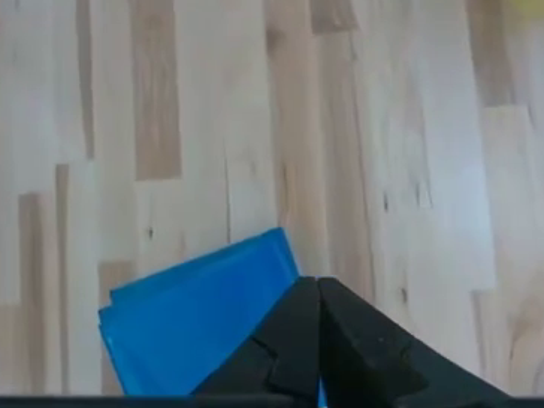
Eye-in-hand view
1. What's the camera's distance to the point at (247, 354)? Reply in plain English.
The estimated depth of the point at (247, 354) from the camera is 6.8 centimeters.
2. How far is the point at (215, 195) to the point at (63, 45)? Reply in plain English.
From the point at (215, 195) to the point at (63, 45) it is 22.7 centimeters.
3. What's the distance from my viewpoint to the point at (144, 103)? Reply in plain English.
The point at (144, 103) is at a depth of 46.9 centimeters.
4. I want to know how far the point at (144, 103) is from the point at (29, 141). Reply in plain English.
The estimated distance from the point at (29, 141) to the point at (144, 103) is 12.9 centimeters.
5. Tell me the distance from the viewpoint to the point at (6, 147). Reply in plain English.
The photo places the point at (6, 147) at a depth of 49.6 centimeters.
